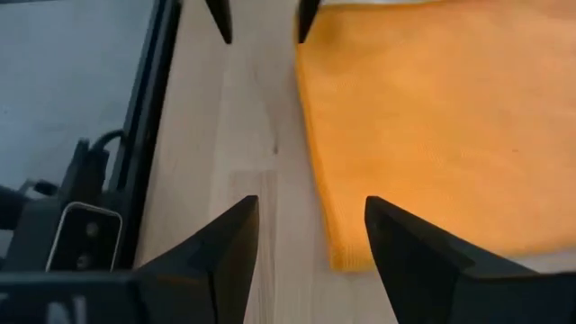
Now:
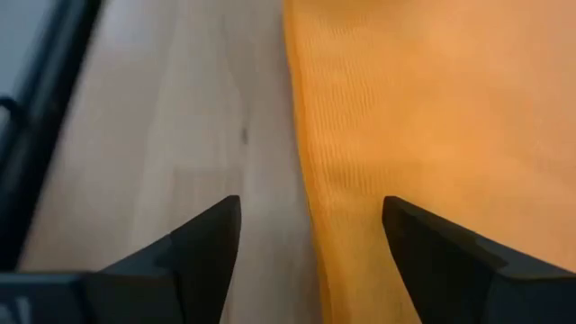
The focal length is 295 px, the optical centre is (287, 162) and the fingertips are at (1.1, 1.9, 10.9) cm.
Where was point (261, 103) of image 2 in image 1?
[284, 126]
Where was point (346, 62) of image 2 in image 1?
[339, 97]
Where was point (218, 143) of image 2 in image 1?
[258, 154]
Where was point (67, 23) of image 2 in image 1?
[151, 75]
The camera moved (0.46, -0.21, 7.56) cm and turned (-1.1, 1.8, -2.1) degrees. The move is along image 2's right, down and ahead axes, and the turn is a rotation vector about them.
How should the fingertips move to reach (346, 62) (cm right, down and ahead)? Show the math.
Match in image 1: (339, 97)
Lens distortion: small
With the camera's turn undone = (339, 97) rotated by (1.1, -1.8, 2.1) degrees = (332, 93)
Disparity in y = 93 - 62 = 31 px
Pixels from centre = 93 - 162 = -69 px
Depth = (focal length * move down - pixels from centre * move ahead) / disparity = (295 * (-0.21) - (-69) * 7.56) / 31 = (-61.95 - (-521.64)) / 31 = 459.69 / 31 = 14.8 cm
Right of the camera = (x - centre x) * depth / focal length = (346 - 287) * 14.8 / 295 = 3.0 cm
Down from the camera = (y - centre y) * depth / focal length = (62 - 162) * 14.8 / 295 = -5.0 cm
From the fingertips = (right, down, depth) - fingertips = (3.0, -5.0, 14.8) - (1.1, 1.9, 10.9) = (1.9, -6.9, 3.9) cm
Between the fingers? no
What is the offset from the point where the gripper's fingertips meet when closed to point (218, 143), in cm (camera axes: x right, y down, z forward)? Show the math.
Match in image 1: (258, 154)
Lens distortion: small
With the camera's turn undone = (258, 154) rotated by (1.1, -1.8, 2.1) degrees = (249, 147)
Disparity in x = 249 - 218 = 31 px
Pixels from centre = 249 - 287 = -38 px
Depth = (focal length * move right - pixels from centre * move ahead) / disparity = (295 * 0.46 - (-38) * 7.56) / 31 = (135.7 - (-287.28)) / 31 = 422.98 / 31 = 13.6 cm
Right of the camera = (x - centre x) * depth / focal length = (218 - 287) * 13.6 / 295 = -3.2 cm
Down from the camera = (y - centre y) * depth / focal length = (143 - 162) * 13.6 / 295 = -0.9 cm
From the fingertips = (right, down, depth) - fingertips = (-3.2, -0.9, 13.6) - (1.1, 1.9, 10.9) = (-4.3, -2.8, 2.7) cm
Between the fingers? no
